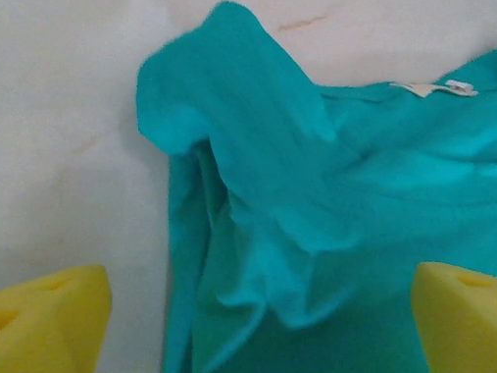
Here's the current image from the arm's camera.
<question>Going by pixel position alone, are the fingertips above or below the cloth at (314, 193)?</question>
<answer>Below.</answer>
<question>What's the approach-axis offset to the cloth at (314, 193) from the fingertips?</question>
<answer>2.4 cm.</answer>
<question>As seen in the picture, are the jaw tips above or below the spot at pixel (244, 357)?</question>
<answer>Above.</answer>
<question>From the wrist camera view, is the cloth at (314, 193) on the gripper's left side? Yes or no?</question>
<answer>No.</answer>
